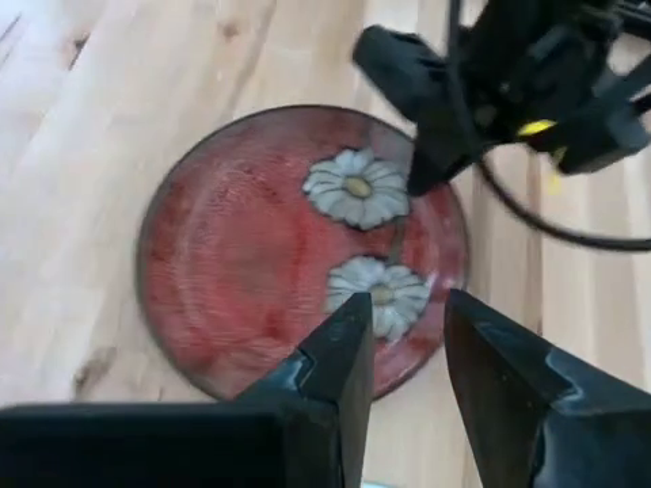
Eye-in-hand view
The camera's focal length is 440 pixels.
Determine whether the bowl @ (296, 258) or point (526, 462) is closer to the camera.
point (526, 462)

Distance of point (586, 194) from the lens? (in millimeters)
375

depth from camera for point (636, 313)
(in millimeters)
335

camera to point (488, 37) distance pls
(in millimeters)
224

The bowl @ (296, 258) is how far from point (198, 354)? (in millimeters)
93

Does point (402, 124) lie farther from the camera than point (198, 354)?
yes

